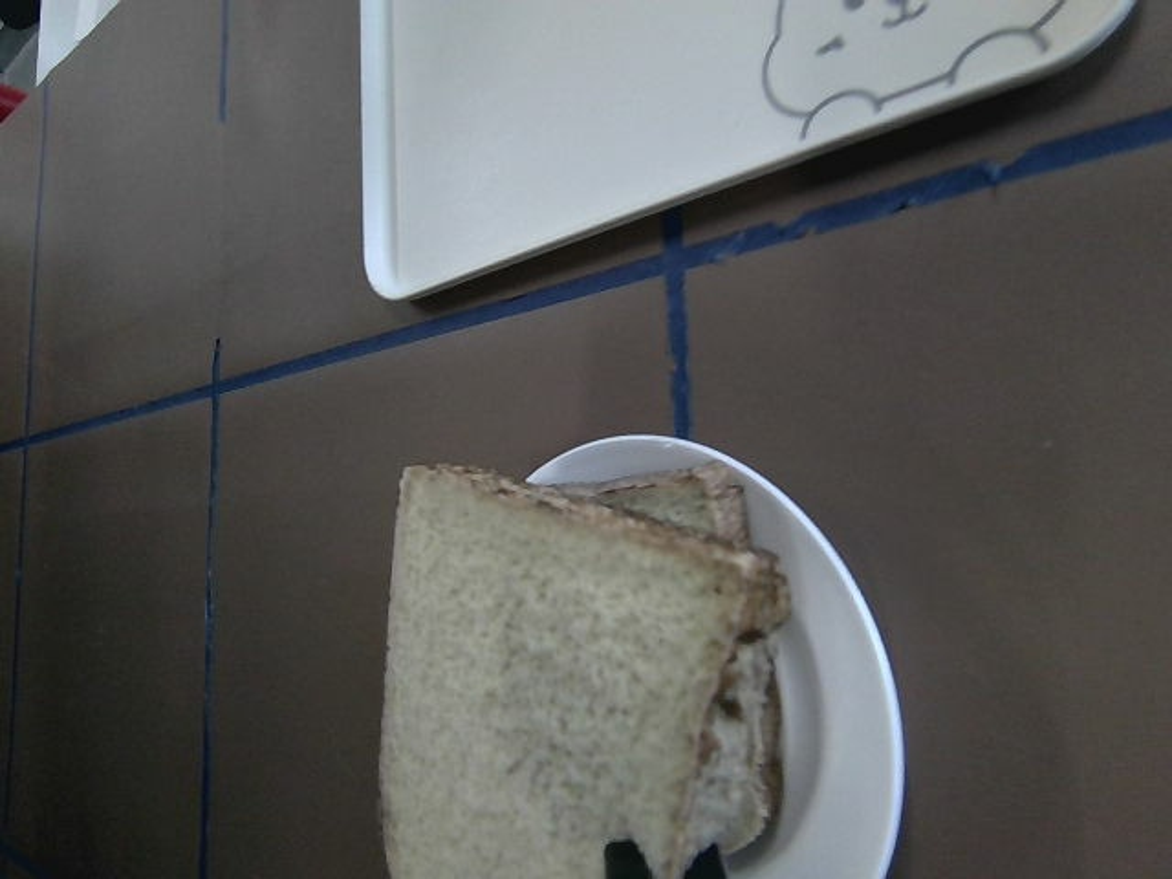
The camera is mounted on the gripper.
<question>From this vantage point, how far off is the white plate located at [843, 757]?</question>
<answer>272 millimetres</answer>
